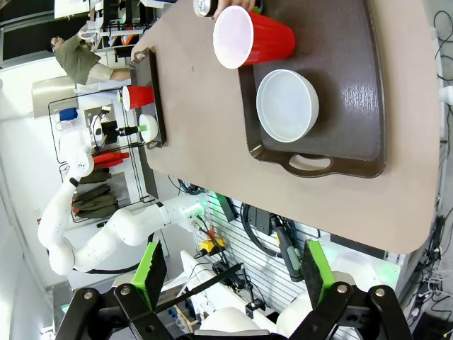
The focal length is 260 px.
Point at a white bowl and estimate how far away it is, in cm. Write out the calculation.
Position in the image: (287, 97)
Opposite edges: (287, 70), (287, 142)
Apparent size = 142 − 70 = 72 px
Real size ≈ 11.3 cm
Distance from the camera = focal length × real size ÷ apparent size = 260 × 11.3 ÷ 72 = 40.8 cm
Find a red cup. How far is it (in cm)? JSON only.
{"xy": [137, 97], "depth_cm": 88.5}
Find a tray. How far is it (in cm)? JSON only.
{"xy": [335, 54], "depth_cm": 33.1}
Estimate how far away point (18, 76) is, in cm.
283.4
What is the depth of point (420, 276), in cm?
83.4
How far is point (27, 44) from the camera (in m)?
2.755
